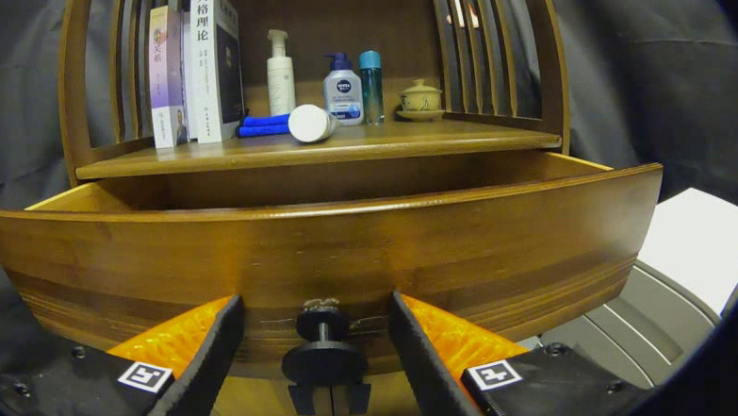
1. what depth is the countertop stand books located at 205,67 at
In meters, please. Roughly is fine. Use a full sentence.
The camera sees the countertop stand books located at 205,67 at a depth of 0.31 meters.
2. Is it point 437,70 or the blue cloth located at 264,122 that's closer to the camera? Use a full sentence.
Weighing point 437,70 against the blue cloth located at 264,122 for camera distance, the nearer is the blue cloth located at 264,122.
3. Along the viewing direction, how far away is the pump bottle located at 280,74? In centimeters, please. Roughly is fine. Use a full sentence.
The pump bottle located at 280,74 is at a depth of 42 centimeters.
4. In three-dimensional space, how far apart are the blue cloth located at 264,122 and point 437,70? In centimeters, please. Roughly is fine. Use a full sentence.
The direct distance between the blue cloth located at 264,122 and point 437,70 works out to 38 centimeters.
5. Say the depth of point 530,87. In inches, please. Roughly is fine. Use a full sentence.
Point 530,87 lies at roughly 35 inches from the camera.
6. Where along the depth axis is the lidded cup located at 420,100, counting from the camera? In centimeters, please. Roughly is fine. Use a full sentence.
The lidded cup located at 420,100 sits 49 centimeters from the camera.
